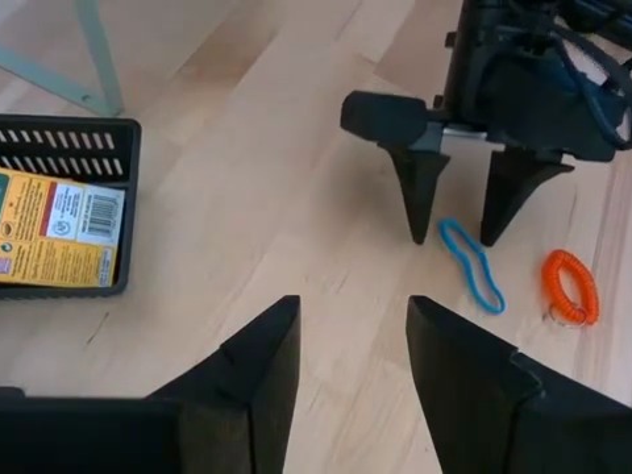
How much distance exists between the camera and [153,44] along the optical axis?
0.359m

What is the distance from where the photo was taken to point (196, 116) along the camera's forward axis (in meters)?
0.337

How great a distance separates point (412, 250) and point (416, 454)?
0.139 meters

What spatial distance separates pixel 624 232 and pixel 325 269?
26.7cm

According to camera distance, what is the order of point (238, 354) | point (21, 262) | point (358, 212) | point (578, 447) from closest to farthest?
1. point (578, 447)
2. point (238, 354)
3. point (21, 262)
4. point (358, 212)

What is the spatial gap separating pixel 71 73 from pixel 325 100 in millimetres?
204

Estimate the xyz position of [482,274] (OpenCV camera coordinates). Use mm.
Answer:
(127, 29, 324)

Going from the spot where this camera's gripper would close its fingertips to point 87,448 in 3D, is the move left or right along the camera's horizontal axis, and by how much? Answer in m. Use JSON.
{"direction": "left", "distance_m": 0.029}

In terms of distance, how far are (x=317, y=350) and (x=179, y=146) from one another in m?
0.183

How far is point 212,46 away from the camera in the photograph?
1.212 ft

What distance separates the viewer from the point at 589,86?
22.1 cm

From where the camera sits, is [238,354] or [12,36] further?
[12,36]

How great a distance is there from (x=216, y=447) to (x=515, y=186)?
12.01 inches

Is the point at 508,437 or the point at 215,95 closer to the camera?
the point at 508,437

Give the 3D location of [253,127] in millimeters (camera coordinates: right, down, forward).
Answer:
(-50, -88, 342)

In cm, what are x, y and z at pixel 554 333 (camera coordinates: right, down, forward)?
(17.7, 7.2, 31.4)

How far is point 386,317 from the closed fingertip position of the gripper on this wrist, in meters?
0.194

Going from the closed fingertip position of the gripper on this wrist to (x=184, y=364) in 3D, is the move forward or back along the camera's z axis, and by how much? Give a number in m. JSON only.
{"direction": "forward", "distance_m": 0.152}

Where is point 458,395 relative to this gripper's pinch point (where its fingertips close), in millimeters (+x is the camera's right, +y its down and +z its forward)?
(16, 8, -34)

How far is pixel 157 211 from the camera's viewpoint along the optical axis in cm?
29.9

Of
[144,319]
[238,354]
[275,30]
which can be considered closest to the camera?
[238,354]

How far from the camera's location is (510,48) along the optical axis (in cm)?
25.1

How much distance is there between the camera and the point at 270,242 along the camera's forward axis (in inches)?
11.99

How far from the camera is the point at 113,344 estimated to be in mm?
259

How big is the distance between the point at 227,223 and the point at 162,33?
0.621ft

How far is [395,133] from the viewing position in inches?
9.91

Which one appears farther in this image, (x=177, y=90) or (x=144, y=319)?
(x=177, y=90)
